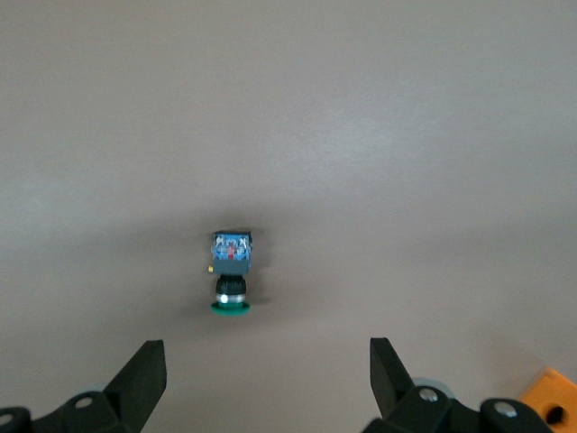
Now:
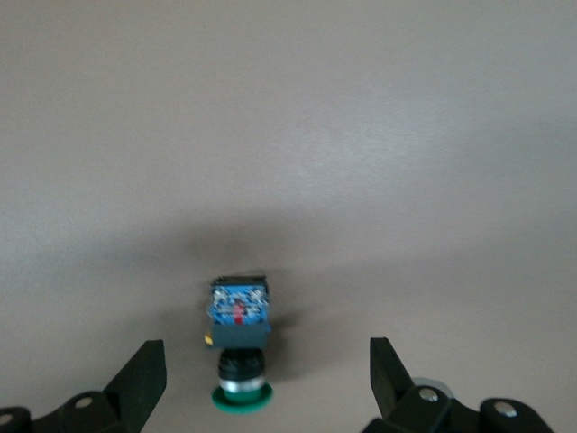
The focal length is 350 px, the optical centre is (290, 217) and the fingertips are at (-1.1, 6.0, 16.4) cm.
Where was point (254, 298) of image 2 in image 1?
[242, 243]
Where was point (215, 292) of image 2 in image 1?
[217, 238]
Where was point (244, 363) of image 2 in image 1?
[233, 284]
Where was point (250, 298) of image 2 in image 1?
[239, 243]
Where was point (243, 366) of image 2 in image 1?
[232, 286]
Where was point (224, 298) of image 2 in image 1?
[222, 242]
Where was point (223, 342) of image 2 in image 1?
[220, 270]
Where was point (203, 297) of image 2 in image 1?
[208, 242]
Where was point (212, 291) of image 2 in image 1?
[215, 237]
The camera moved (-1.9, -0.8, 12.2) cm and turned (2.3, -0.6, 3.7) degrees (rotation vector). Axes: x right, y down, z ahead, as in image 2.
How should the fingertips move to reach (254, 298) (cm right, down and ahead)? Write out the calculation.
In image 1: (242, 243)
Lens distortion: small
With the camera's turn undone = (242, 243) rotated by (-2.3, 0.6, -3.7) degrees = (248, 260)
Parallax in y = 260 − 298 = -38 px
Pixels from centre = 260 − 217 = 43 px
Depth = (focal length × move down − pixels from centre × move ahead) / parallax = (350 × (-0.8) − 43 × 12.2) / (-38) = (-280 − 524.6) / (-38) = -804.6 / (-38) = 21.2 cm
Right of the camera = (x − centre x) × depth / focal length = (254 − 290) × 21.2 / 350 = -2.2 cm
Down from the camera = (y − centre y) × depth / focal length = (298 − 217) × 21.2 / 350 = 4.9 cm
Offset = (right, down, depth) − fingertips = (-2.2, 4.9, 21.2) − (-1.1, 6.0, 16.4) = (-1.1, -1.1, 4.8) cm
Between the fingers? no
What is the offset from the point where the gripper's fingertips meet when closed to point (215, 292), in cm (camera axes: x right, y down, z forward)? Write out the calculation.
In image 1: (217, 238)
Lens distortion: small
With the camera's turn undone = (217, 238) rotated by (-2.3, 0.6, -3.7) degrees = (223, 257)
Parallax in y = 257 − 292 = -35 px
Pixels from centre = 257 − 217 = 40 px
Depth = (focal length × move down − pixels from centre × move ahead) / parallax = (350 × (-0.8) − 40 × 12.2) / (-35) = (-280 − 488) / (-35) = -768 / (-35) = 21.9 cm
Right of the camera = (x − centre x) × depth / focal length = (215 − 290) × 21.9 / 350 = -4.7 cm
Down from the camera = (y − centre y) × depth / focal length = (292 − 217) × 21.9 / 350 = 4.7 cm
Offset = (right, down, depth) − fingertips = (-4.7, 4.7, 21.9) − (-1.1, 6.0, 16.4) = (-3.6, -1.3, 5.5) cm
Between the fingers? no
